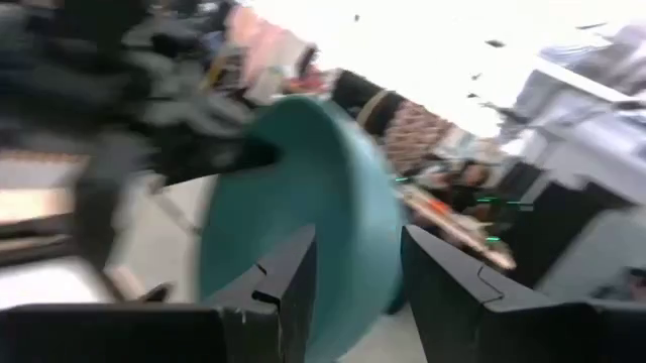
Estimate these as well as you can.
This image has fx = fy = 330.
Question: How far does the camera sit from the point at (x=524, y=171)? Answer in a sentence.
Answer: In this image, the depth of the point at (x=524, y=171) is roughly 293.0 cm.

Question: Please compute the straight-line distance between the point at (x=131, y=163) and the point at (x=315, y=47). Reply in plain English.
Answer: Straight-line distance, the point at (x=131, y=163) to the point at (x=315, y=47): 357.8 cm.

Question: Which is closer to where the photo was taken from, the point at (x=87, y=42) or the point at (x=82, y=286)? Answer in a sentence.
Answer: Looking at the point at (x=87, y=42) and the point at (x=82, y=286), the camera sits closer to the point at (x=87, y=42).

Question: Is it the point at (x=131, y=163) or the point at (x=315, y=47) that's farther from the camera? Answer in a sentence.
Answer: Of the pair the point at (x=131, y=163) and the point at (x=315, y=47), the one farther out is the point at (x=315, y=47).

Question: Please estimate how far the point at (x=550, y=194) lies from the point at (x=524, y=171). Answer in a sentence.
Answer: The 3D distance between the point at (x=550, y=194) and the point at (x=524, y=171) comes to 28.0 cm.

